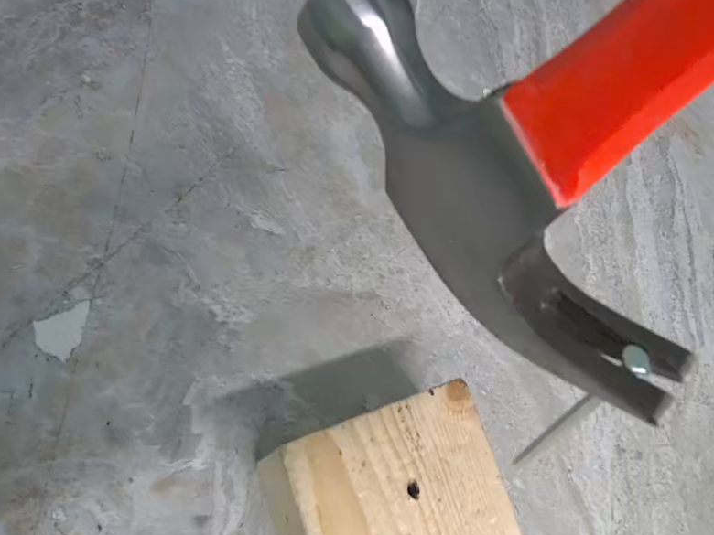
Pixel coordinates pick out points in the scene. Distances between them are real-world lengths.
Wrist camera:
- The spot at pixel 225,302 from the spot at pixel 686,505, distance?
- ~0.255 m
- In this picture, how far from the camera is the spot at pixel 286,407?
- ~0.254 m
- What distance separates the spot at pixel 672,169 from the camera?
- ~0.392 m
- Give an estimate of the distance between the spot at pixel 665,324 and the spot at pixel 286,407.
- ~0.229 m
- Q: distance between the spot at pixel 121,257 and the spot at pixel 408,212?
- ~0.150 m
